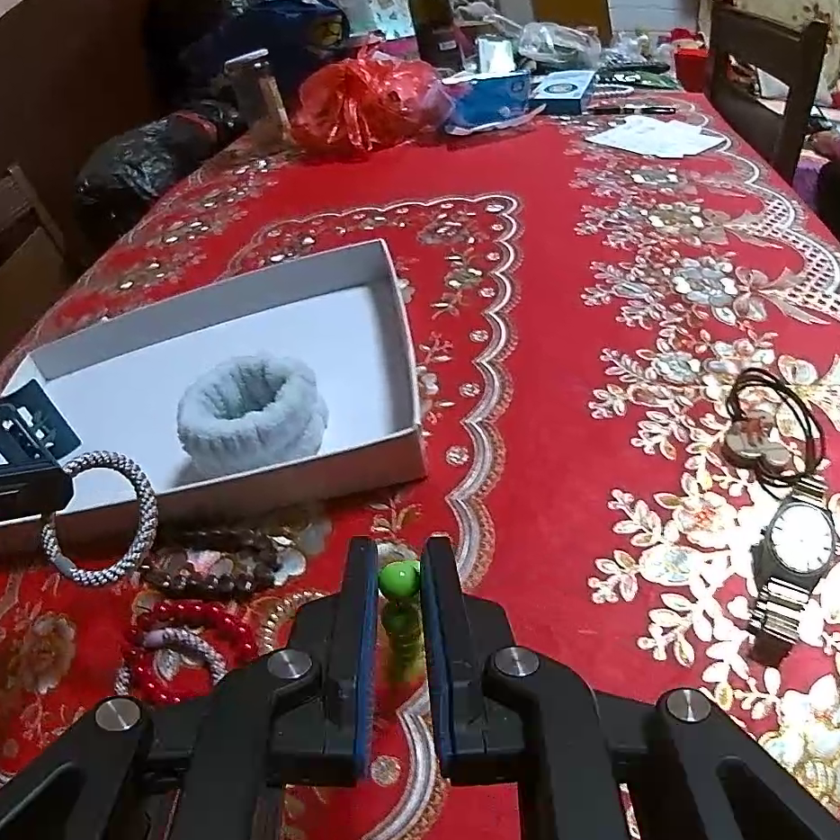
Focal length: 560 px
Prompt: How about the fluffy white scrunchie, does it exceed 3cm across? Return a boolean.
Response: true

Prompt: Estimate the distance between the camera and the white box at column 328, row 308. Report lengths in cm. Just the number.
Response: 40.7

Prompt: Tell which is farther away: the red plastic bag at column 373, row 102 or the fluffy white scrunchie.
Response: red plastic bag

Prompt: What's the distance from my viewpoint to the bottle at column 428, row 4 (cm)? Just the number.
Response: 78.6

Prompt: Quick one: depth of the wristwatch (cm)? Just the number.
Response: 17.5

